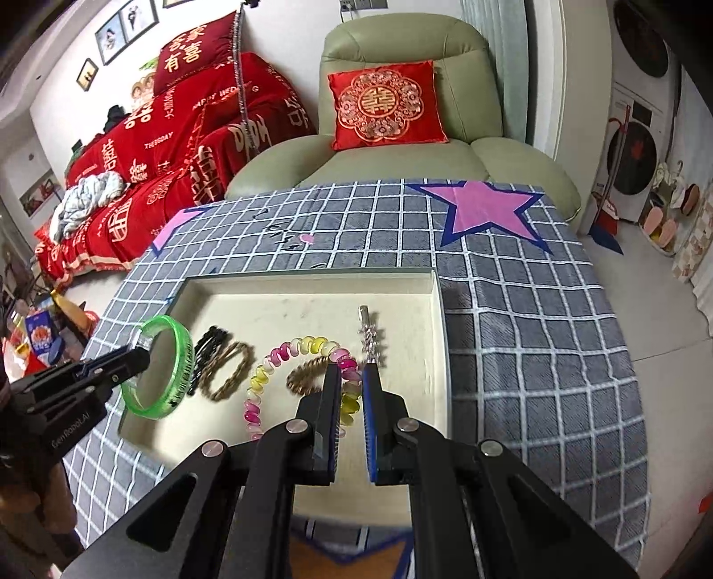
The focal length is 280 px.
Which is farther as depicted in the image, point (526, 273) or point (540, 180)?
point (540, 180)

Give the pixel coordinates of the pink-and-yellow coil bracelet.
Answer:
(285, 351)

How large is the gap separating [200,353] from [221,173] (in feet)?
2.663

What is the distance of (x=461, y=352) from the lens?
222 mm

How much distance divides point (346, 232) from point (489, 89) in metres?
1.021

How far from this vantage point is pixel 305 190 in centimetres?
45.0

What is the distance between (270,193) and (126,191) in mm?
1673

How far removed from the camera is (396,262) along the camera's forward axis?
301 mm

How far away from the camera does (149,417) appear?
139 mm

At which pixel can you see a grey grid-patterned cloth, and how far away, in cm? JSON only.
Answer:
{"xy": [534, 321], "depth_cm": 22.6}

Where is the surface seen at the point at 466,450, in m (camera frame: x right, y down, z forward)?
(0.034, 0.042, 0.066)

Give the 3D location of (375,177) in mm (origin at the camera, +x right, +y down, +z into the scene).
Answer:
(69, -334, 663)

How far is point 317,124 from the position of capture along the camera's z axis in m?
1.386

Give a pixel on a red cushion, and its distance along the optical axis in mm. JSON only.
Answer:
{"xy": [383, 104], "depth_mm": 756}

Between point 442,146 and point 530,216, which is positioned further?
point 442,146

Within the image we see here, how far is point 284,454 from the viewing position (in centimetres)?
6.3

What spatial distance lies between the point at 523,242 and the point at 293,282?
0.287 metres

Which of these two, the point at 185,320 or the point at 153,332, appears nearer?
the point at 153,332

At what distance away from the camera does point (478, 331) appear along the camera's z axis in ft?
0.755

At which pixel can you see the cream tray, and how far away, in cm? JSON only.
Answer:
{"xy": [439, 311], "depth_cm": 21.7}

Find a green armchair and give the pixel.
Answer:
(401, 40)

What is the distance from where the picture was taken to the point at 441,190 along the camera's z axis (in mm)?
387
